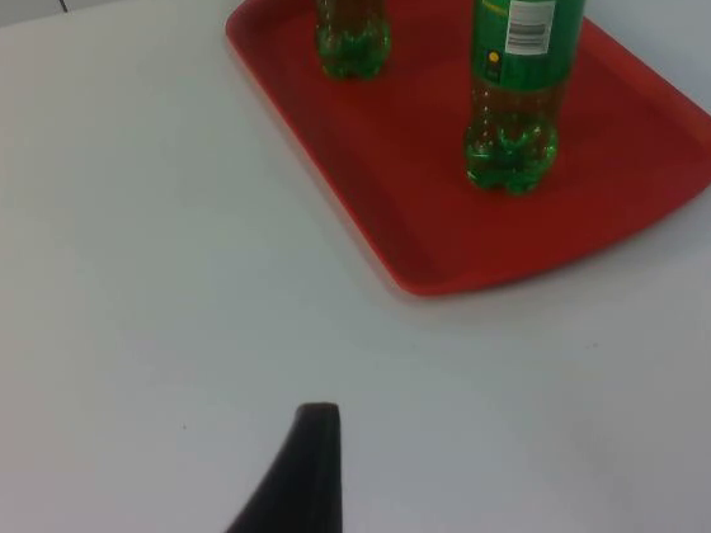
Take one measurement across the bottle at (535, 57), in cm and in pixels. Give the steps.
True span ≈ 5.7 cm
Opposite edges: (473, 54), (573, 60)
Span in pixels = √((573 - 473)² + (60 - 54)²) = 100 px
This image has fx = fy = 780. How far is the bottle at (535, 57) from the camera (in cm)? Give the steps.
Distance = focal length · true span / span in pixels = 780 · 5.7 / 100 = 44.5 cm
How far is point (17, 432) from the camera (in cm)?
45.3
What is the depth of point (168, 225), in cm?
54.6
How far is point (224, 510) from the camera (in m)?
0.41
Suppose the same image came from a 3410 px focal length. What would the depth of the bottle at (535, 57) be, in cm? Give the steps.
Distance = focal length · true span / span in pixels = 3410 · 5.7 / 100 = 194.4 cm
